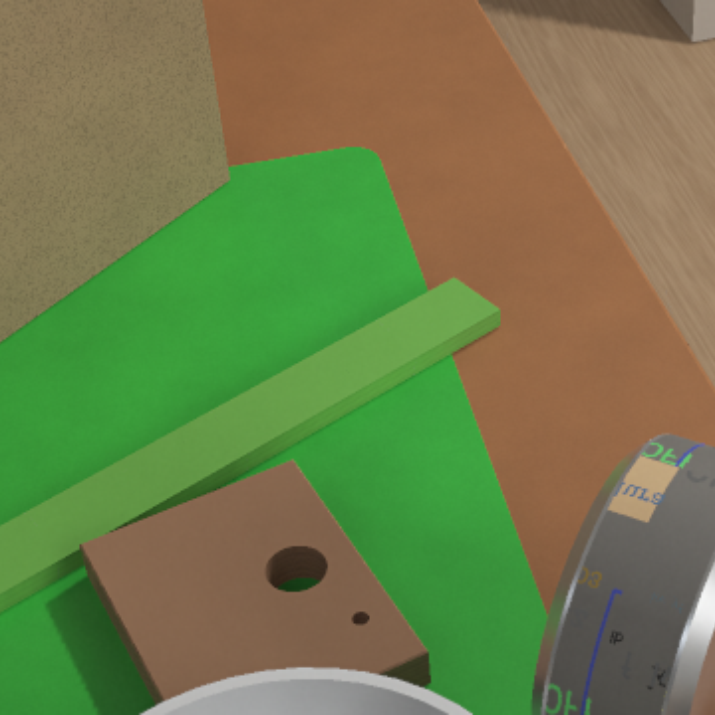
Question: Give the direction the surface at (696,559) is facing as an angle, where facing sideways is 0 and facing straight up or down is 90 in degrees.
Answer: Around 71 deg

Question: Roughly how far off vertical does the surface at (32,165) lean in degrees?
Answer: Around 0 deg

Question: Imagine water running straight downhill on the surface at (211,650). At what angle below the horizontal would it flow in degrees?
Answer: Around 0 deg

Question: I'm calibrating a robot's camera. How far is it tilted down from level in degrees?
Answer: Around 40 deg

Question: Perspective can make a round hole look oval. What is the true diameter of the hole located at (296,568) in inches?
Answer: Around 0.7 in

